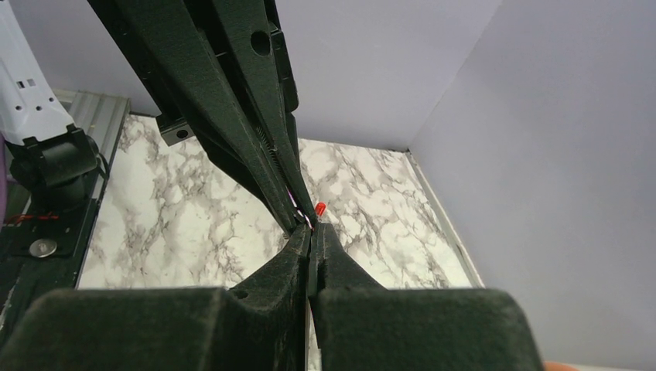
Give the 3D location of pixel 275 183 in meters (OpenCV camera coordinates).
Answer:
(-0.023, -0.002, 0.140)

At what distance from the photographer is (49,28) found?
0.596 m

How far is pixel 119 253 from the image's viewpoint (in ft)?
1.644

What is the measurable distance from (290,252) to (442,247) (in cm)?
71.9

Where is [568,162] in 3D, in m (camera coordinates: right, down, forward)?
(0.414, -0.044, 0.579)

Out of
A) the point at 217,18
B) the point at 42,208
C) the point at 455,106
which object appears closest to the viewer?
the point at 217,18

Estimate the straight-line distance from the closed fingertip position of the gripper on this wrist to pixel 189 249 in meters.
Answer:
0.462

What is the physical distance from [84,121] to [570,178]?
0.897 meters

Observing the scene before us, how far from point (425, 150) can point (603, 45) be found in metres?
0.463

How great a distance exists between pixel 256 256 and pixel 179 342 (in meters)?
0.569

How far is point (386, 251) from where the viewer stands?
692 mm

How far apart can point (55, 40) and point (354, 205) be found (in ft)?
2.155

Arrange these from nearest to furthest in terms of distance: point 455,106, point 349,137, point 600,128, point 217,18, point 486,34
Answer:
1. point 217,18
2. point 600,128
3. point 486,34
4. point 455,106
5. point 349,137

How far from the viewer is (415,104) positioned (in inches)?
35.67

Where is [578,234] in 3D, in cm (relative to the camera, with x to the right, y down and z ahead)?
(41.4, 7.8, 55.5)

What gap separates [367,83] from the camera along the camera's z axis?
822 mm

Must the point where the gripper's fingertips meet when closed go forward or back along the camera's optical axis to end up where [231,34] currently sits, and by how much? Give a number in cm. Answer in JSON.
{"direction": "back", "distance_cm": 2.3}

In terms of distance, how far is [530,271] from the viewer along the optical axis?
0.632 m

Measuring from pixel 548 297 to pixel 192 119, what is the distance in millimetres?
673

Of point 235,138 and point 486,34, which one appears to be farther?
point 486,34

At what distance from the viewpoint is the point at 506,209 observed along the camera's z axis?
0.689 meters

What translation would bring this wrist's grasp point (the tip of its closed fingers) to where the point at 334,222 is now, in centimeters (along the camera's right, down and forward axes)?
(1.5, 5.3, 54.8)

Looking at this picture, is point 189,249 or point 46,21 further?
point 46,21

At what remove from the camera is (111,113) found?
67.7 cm

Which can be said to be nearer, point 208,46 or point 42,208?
point 208,46

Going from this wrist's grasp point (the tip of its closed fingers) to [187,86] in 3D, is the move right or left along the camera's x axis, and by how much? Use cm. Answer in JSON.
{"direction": "left", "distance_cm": 4.6}

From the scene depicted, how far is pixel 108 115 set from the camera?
67.0 centimetres
